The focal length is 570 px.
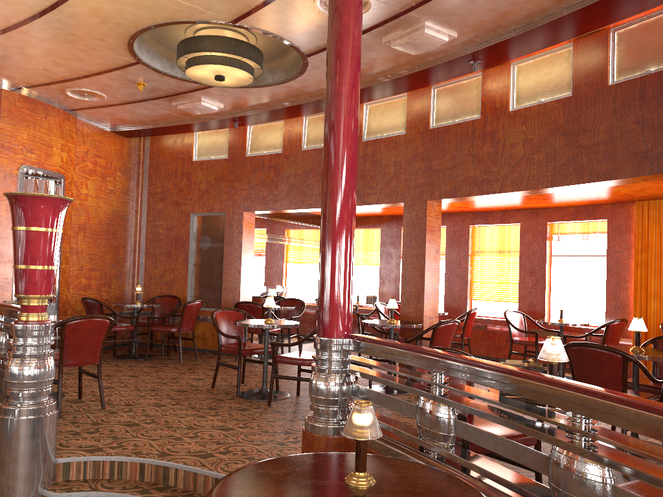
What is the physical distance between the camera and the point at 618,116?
4635mm

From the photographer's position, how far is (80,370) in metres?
5.14

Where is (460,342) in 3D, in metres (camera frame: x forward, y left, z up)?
(9.02, -2.02, -1.35)

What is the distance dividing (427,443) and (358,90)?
198 centimetres

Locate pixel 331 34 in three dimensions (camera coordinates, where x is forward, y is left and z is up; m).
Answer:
(3.34, 0.00, 1.29)

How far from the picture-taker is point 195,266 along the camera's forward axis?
860cm

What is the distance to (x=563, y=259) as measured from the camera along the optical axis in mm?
8025

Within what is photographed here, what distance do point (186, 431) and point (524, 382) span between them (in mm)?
2945

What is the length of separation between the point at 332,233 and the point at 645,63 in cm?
307

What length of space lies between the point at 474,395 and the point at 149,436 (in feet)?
8.80

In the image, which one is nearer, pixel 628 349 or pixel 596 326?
pixel 628 349

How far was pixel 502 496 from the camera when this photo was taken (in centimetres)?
221

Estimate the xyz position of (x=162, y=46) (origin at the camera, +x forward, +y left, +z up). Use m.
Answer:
(5.70, 1.67, 2.09)

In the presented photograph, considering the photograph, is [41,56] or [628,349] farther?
[41,56]

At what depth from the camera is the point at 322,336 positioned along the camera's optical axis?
3273 millimetres

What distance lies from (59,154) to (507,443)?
6737 mm

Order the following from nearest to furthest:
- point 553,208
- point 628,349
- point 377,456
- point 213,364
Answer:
point 377,456 → point 628,349 → point 213,364 → point 553,208

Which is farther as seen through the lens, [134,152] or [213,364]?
[134,152]

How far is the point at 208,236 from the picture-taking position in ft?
27.9

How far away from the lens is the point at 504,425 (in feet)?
7.22

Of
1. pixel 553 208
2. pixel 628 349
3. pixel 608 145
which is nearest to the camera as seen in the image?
pixel 628 349

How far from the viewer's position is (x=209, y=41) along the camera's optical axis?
5.02 meters

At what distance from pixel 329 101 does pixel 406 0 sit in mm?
1381
